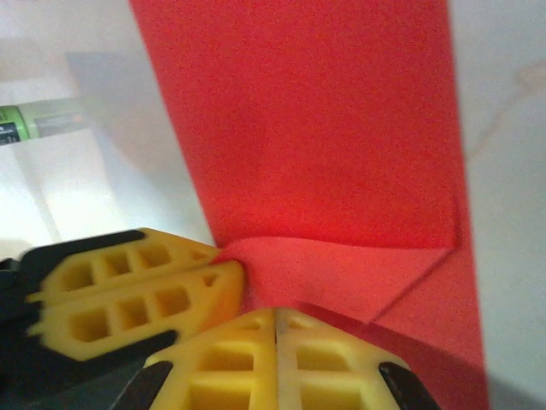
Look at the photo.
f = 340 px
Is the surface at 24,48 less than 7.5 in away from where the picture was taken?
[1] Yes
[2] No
[2] No
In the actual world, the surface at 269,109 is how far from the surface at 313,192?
1.0 in
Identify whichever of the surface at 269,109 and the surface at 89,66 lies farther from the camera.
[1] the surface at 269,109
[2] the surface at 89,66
[2] the surface at 89,66
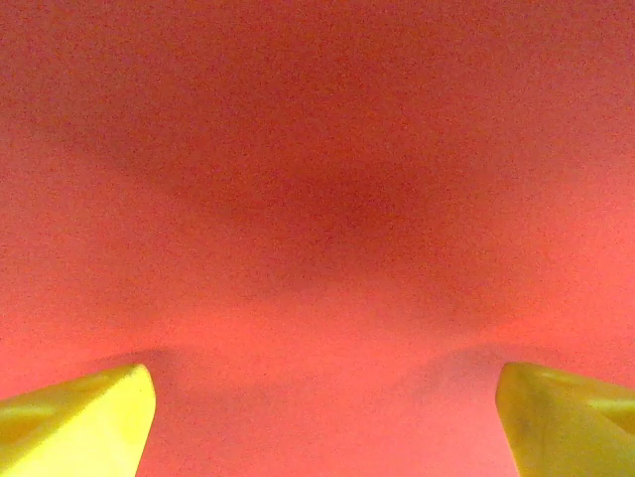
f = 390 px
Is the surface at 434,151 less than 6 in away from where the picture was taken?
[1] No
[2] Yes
[2] Yes
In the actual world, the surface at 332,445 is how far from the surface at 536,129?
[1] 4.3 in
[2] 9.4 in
[1] 4.3 in
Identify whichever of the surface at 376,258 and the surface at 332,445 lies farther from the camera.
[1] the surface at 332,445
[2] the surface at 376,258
[1] the surface at 332,445
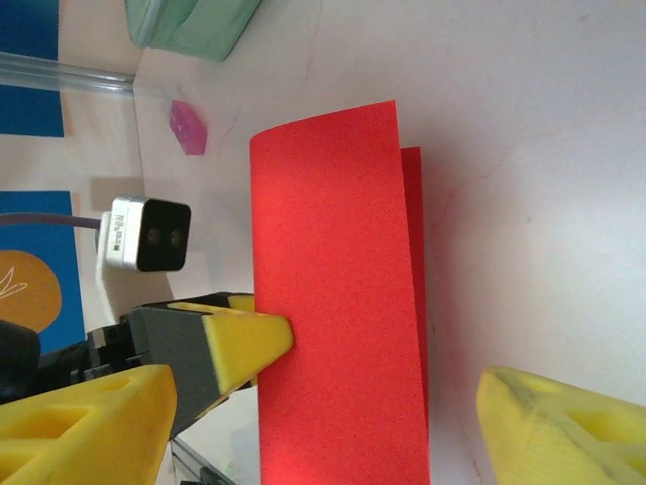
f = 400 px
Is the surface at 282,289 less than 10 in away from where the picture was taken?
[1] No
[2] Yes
[2] Yes
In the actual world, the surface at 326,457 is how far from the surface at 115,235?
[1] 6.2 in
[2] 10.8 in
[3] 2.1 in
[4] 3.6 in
[1] 6.2 in
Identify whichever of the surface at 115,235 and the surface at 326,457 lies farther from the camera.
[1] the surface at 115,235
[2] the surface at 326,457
[1] the surface at 115,235
